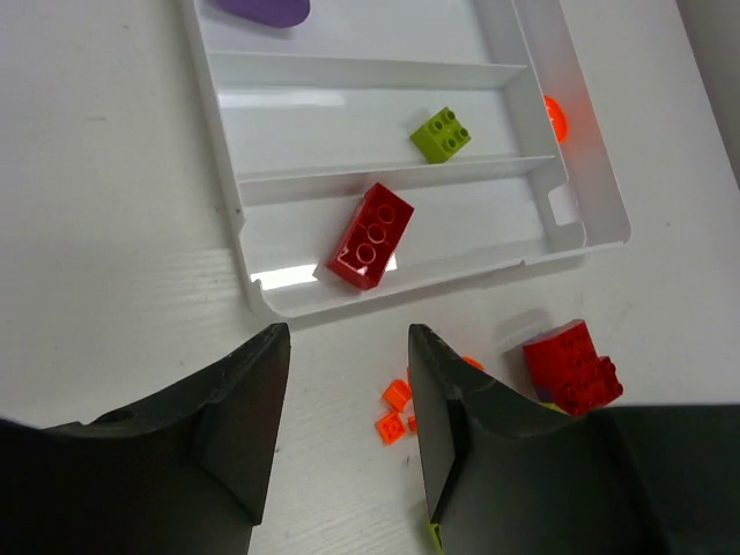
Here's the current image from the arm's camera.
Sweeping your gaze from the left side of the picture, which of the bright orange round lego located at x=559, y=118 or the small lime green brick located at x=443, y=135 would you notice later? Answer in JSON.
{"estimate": "the bright orange round lego"}
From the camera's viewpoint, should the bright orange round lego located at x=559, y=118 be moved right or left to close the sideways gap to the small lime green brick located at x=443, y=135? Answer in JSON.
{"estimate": "left"}
